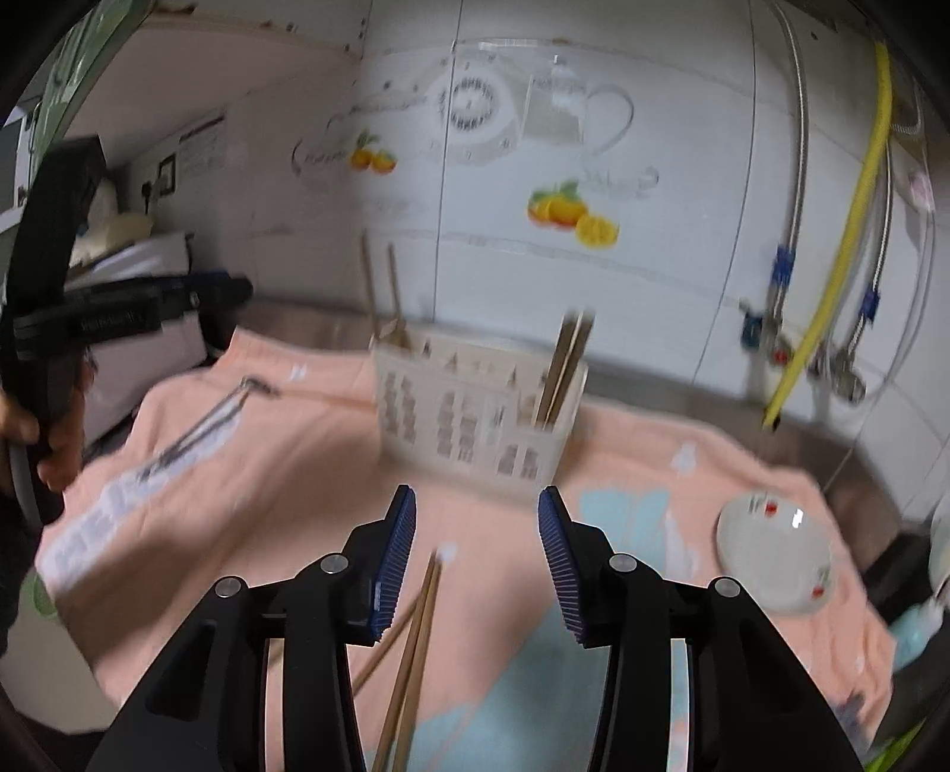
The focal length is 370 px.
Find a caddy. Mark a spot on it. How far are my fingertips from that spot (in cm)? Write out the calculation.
Where the fingertips would meet: pixel (476, 504), depth: about 12.9 cm
Caddy: pixel (475, 416), depth: about 31.2 cm
Forward = object depth - fingertip depth = 31.2 - 12.9 = 18.3 cm
Right of the fingertips: about 0.1 cm
Down from the fingertips: about -2.6 cm
Distance = sqrt(forward^2 + right^2 + down^2) = sqrt(18.3^2 + 0.1^2 + (-2.6)^2) = 18.5 cm
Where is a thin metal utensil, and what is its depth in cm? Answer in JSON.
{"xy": [169, 455], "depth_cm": 34.6}
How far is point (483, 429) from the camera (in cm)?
31.8
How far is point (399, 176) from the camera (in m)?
0.36
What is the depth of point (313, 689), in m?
0.04
